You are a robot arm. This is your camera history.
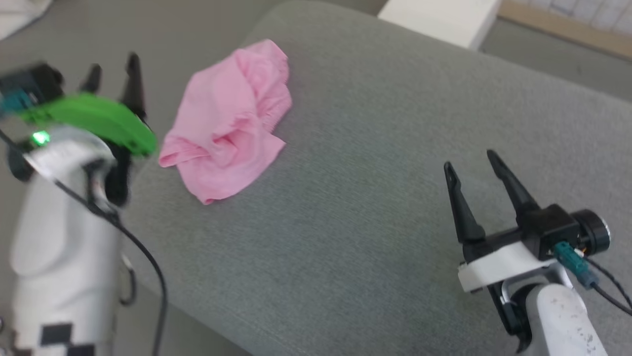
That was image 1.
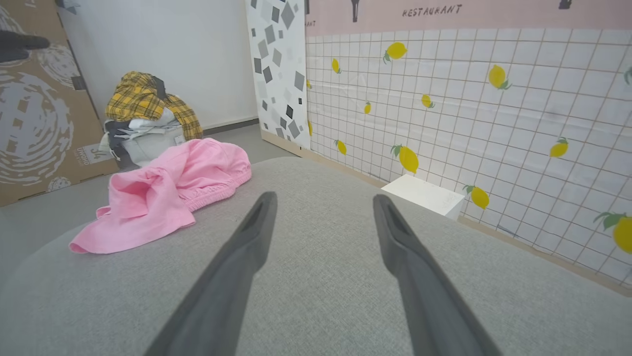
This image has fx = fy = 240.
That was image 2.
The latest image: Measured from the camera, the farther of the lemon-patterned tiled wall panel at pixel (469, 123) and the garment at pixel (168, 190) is the lemon-patterned tiled wall panel.
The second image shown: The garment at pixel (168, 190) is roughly 96 millimetres across.
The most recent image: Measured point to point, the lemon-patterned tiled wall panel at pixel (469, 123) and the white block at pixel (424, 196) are 248 millimetres apart.
